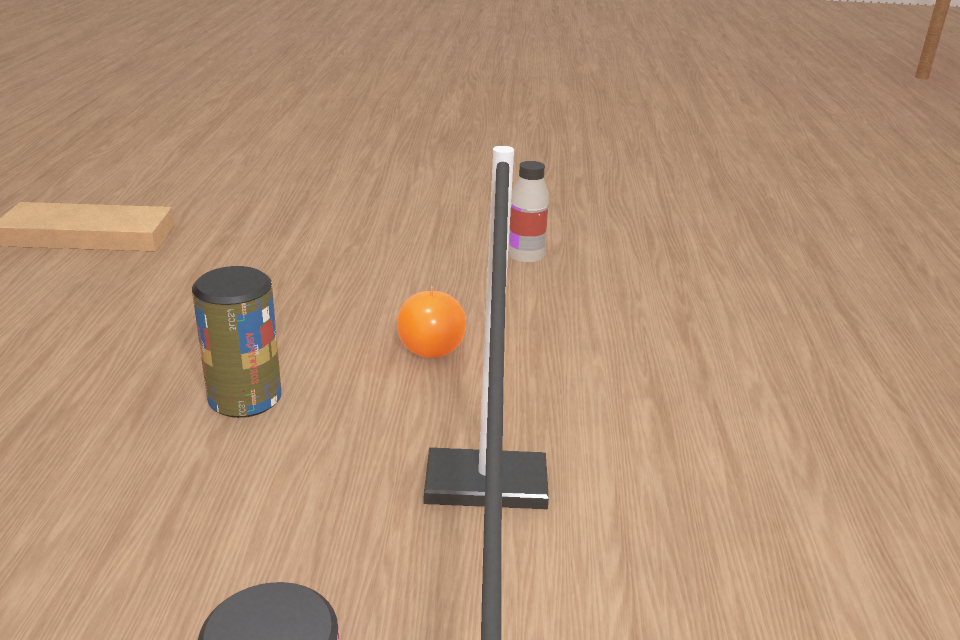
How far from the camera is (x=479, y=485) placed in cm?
70.3

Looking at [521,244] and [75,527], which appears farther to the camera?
[521,244]

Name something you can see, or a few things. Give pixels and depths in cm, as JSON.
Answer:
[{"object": "box", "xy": [85, 226], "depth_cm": 107.0}]

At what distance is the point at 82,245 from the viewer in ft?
3.516

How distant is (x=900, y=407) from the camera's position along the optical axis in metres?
0.846

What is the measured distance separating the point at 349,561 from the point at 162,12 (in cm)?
201.5

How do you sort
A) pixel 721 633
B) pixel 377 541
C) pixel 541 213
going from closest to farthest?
pixel 721 633
pixel 377 541
pixel 541 213

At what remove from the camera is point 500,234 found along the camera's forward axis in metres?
0.564

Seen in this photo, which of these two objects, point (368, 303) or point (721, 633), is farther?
point (368, 303)

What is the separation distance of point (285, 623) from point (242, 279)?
0.316m

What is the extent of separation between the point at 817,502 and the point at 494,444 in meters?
0.377

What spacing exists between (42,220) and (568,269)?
0.640 metres

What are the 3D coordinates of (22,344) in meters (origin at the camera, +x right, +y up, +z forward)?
(-0.455, -0.024, 0.885)

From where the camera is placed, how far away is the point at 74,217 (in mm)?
1092

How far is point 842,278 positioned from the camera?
1.082 meters

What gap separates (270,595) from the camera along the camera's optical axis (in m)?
0.572

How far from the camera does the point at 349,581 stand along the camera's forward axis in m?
0.631

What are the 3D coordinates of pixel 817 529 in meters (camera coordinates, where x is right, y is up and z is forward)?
(0.263, -0.164, 0.695)
